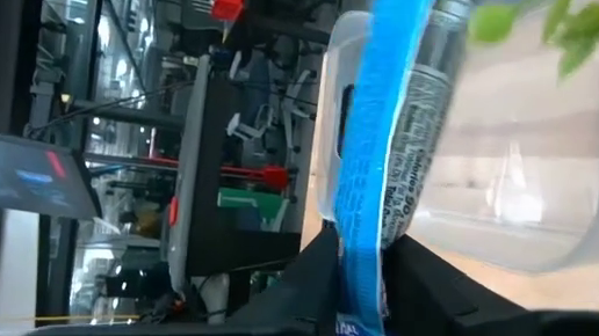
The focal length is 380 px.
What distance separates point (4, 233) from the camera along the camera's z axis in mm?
2670

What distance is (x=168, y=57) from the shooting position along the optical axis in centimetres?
315.7

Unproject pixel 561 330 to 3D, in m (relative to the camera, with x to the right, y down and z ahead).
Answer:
(0.025, 0.016, 0.034)

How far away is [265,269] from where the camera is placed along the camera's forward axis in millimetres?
759

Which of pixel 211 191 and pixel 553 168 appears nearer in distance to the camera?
pixel 553 168

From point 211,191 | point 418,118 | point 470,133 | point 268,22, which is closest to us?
point 418,118

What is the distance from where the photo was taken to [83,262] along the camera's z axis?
304.1cm

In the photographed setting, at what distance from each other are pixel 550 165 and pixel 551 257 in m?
0.046

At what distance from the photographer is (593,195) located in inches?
6.31

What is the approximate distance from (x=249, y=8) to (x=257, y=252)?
147.0 cm

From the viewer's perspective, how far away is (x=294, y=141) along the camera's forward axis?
3.153m

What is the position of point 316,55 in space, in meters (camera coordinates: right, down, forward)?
(0.135, -0.869, 2.915)

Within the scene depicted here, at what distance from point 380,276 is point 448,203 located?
0.182 meters

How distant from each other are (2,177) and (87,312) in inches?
106.21

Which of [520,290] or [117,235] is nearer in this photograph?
[520,290]

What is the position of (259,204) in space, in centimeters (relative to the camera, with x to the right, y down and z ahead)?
(-31.9, 29.8, 308.2)

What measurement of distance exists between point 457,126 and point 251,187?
2953 mm

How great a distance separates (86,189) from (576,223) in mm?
878

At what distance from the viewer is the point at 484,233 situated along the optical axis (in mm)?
217

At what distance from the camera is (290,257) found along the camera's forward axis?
779 millimetres

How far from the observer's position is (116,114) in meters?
1.127

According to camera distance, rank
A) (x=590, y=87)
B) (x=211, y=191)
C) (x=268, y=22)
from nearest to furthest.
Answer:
1. (x=590, y=87)
2. (x=211, y=191)
3. (x=268, y=22)

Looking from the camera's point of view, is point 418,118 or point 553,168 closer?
point 418,118
